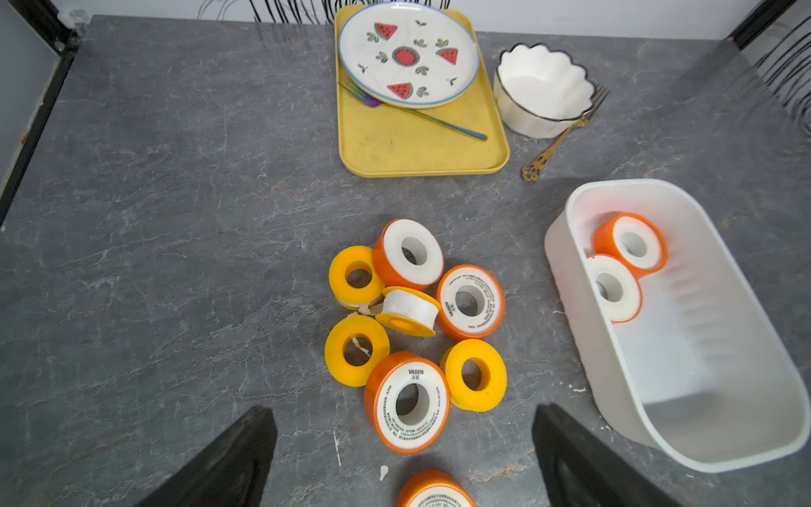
Prompt: In a straight line, how far is the white storage box @ (694,375) from the fingertips?
Response: 37.7cm

Prompt: Can you tell how far the yellow spool @ (356,326) is from the camera?
Response: 26.4cm

Prompt: Could you estimate how far the orange spool @ (409,432) is from the fingertips of the gripper?
Response: 16.0cm

Prompt: Move the end effector until it points at the gold fork @ (530,171) — how far in each direction, sideways and vertical?
Response: right: 17.2cm, up: 1.1cm

Prompt: Tell me the along-axis distance from the gripper's tips to the gold fork @ (530,171).
Response: 32.3cm

